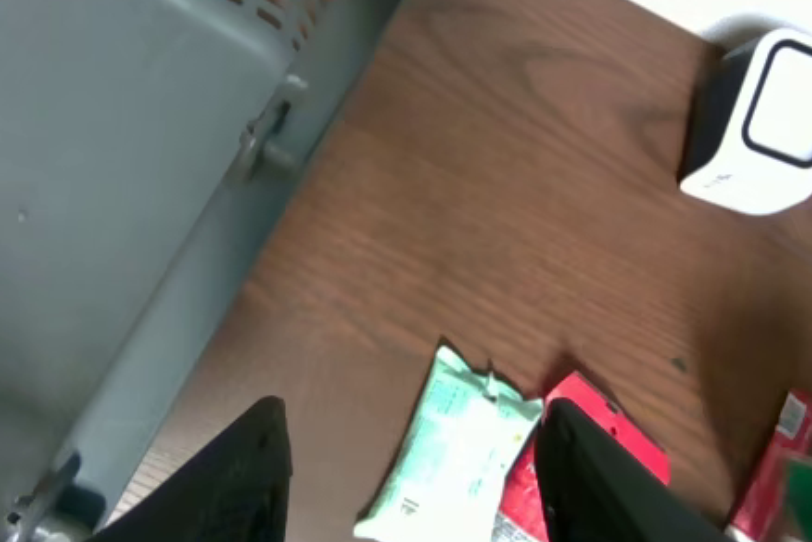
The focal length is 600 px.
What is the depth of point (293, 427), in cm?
39.8
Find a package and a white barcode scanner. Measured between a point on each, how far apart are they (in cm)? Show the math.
Package: at (431, 515), depth: about 38.0 cm
White barcode scanner: at (768, 108), depth: about 44.0 cm
Offset across the image: about 36.7 cm
Depth offset = 44.0 - 38.0 = 6.0 cm
Distance = sqrt(offset across the image^2 + depth offset^2) = sqrt(36.7^2 + 6.0^2) = 37.2 cm
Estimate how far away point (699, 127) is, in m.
0.490
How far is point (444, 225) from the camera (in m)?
0.445
